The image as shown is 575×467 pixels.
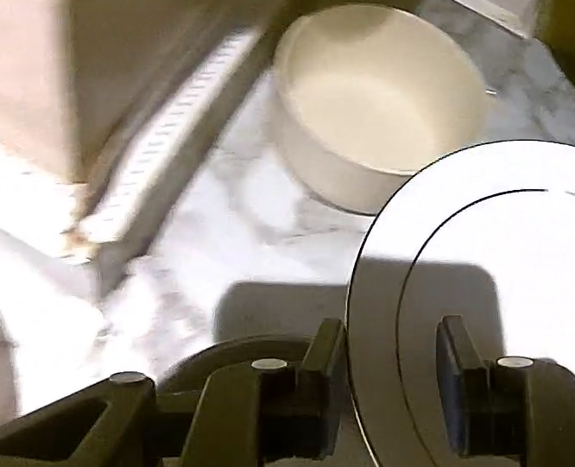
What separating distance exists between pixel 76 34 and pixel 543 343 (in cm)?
16.4

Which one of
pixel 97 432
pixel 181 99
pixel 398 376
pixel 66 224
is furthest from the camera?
pixel 181 99

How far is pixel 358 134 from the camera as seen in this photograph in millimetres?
371

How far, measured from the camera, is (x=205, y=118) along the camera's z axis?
1.006ft

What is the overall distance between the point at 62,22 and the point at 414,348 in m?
0.131

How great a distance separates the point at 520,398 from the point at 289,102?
0.735ft

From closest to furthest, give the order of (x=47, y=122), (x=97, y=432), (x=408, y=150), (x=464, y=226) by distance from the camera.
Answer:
(x=97, y=432), (x=464, y=226), (x=47, y=122), (x=408, y=150)

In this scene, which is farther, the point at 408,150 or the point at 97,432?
the point at 408,150

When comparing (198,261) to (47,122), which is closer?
(47,122)

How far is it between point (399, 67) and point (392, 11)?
0.036 metres

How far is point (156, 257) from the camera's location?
311 millimetres

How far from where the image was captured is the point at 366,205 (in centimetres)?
33.0

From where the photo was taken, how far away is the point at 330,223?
34.1cm

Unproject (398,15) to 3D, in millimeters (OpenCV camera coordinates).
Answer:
(61, -122, 346)

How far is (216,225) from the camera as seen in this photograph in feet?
1.072

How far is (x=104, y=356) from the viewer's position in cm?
28.4

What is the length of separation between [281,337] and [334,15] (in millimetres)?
174

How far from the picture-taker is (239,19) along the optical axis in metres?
0.313

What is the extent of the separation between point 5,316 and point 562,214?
240 millimetres

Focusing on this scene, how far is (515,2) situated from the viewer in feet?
1.184

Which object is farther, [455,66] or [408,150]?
[408,150]

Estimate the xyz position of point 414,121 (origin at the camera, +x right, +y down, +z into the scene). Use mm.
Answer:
(77, -68, 382)

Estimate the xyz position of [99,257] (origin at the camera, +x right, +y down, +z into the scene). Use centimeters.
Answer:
(-7.7, 1.1, 25.7)
